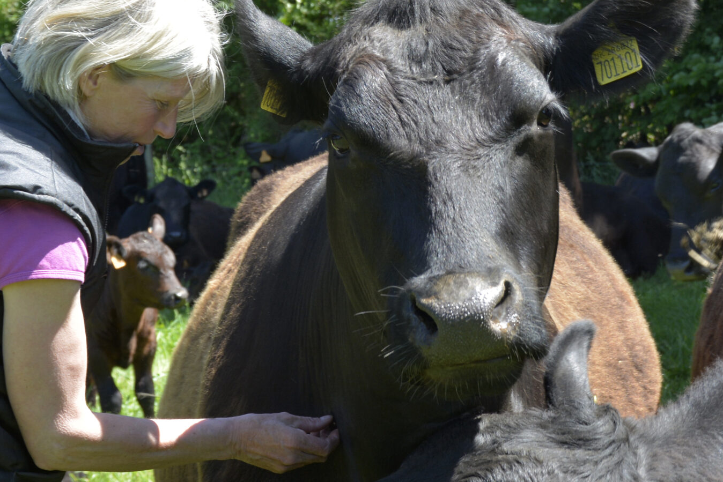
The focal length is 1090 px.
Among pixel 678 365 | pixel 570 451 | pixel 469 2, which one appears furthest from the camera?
pixel 678 365

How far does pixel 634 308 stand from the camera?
4691mm

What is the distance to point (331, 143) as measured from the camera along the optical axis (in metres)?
2.49

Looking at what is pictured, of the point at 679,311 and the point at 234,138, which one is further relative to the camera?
the point at 234,138

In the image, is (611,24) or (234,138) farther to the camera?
(234,138)

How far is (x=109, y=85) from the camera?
7.63 feet

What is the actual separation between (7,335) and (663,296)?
8.54 meters

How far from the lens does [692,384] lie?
247 cm

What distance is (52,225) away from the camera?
210 cm

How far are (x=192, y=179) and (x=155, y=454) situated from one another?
1818 centimetres

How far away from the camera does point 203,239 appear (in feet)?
45.6

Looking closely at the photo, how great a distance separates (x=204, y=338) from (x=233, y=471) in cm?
118

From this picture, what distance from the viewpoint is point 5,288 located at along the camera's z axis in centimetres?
207

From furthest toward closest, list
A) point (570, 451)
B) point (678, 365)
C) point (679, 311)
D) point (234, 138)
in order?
point (234, 138), point (679, 311), point (678, 365), point (570, 451)

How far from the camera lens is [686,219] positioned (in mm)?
9740

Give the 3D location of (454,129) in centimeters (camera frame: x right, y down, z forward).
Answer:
(19, -23, 226)

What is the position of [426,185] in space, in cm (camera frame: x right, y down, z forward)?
(13, -11, 219)

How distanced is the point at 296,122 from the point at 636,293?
8184mm

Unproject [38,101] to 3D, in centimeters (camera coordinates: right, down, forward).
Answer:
(-66, -28, 229)

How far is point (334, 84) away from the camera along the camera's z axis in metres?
2.64

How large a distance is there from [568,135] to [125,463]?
4.58 ft

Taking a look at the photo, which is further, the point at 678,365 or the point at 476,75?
the point at 678,365

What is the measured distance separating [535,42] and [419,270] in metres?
0.82
